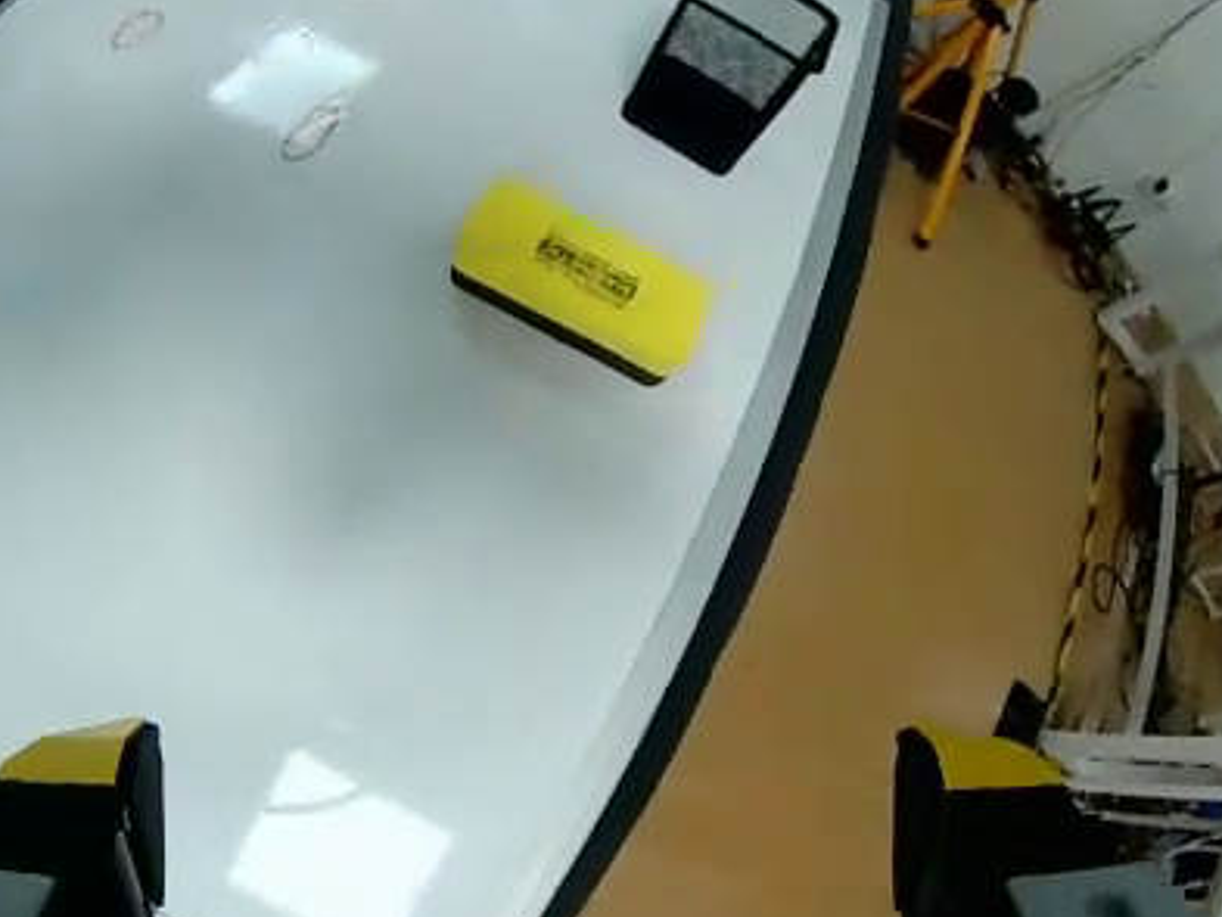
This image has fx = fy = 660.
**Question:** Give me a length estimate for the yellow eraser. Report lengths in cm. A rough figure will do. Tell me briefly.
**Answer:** It's 11 cm long.

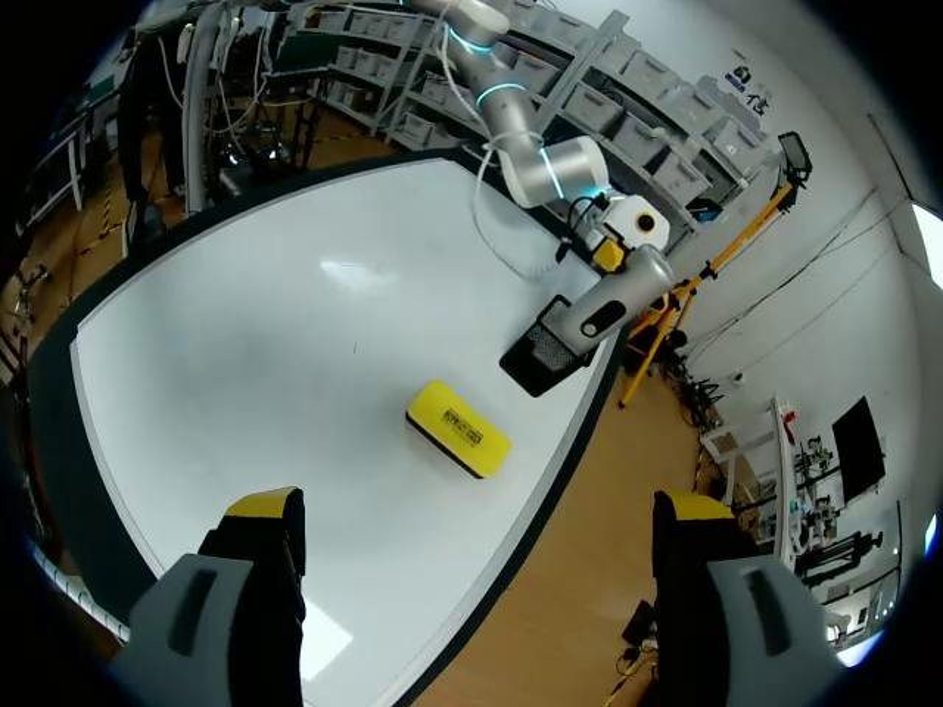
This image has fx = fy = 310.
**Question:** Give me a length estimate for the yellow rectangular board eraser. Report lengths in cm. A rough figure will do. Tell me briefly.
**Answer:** It's 11 cm long.

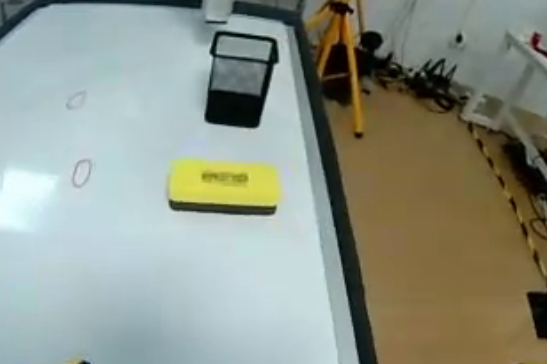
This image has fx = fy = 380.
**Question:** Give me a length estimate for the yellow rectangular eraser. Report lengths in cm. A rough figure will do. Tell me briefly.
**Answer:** It's 11 cm long.

